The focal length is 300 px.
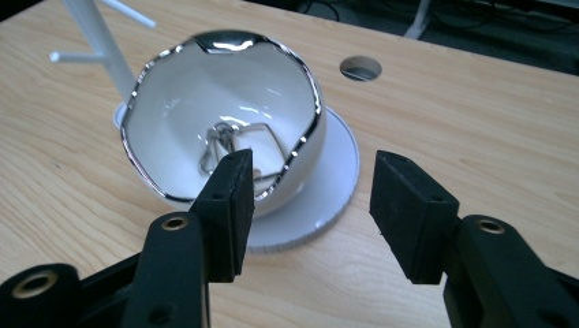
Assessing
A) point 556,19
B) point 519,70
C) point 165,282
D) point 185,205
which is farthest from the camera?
point 556,19

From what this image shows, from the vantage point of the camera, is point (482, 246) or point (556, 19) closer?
point (482, 246)

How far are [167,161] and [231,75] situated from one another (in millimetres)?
84

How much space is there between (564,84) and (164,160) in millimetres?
411

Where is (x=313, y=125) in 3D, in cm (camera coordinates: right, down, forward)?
(1.5, -2.3, 17.9)

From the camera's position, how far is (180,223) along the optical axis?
0.070 m

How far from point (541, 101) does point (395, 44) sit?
0.170m

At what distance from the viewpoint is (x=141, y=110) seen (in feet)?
0.685

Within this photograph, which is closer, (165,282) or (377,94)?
(165,282)

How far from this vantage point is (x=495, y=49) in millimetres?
1437

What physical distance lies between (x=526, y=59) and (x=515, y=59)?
48mm

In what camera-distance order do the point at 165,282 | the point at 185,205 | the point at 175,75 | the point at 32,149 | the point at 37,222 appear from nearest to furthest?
the point at 165,282 < the point at 185,205 < the point at 175,75 < the point at 37,222 < the point at 32,149

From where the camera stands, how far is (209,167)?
0.810 feet

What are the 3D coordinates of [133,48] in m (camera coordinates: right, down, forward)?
(-0.215, -0.159, 0.408)

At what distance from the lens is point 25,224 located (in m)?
0.254

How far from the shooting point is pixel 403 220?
0.083 m

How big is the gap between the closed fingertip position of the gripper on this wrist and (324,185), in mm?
133

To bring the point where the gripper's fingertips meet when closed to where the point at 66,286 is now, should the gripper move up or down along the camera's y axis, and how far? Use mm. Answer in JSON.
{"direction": "down", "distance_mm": 16}

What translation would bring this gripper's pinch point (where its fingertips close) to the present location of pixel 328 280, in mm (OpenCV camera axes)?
(19, 77, 100)

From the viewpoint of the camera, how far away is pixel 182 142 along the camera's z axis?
0.803 ft

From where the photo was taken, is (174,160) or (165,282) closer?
(165,282)

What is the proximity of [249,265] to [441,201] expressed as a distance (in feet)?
0.581

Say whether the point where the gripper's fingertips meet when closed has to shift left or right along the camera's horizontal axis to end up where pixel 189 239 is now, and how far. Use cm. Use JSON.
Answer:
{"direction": "left", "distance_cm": 3.0}

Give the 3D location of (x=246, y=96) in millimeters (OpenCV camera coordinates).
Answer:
(-36, -57, 250)

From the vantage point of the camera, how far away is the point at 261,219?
22.8cm

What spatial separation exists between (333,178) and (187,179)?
117 millimetres

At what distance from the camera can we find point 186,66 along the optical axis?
21.7 cm
